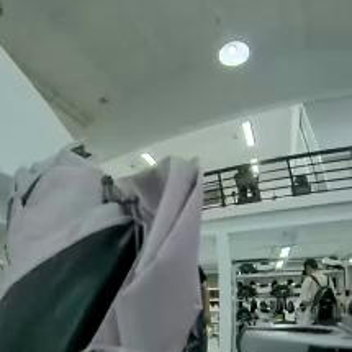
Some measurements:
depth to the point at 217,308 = 4.10 meters
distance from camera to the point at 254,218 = 4.47 meters
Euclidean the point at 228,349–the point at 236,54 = 4.73 meters
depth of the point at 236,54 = 4.42 meters
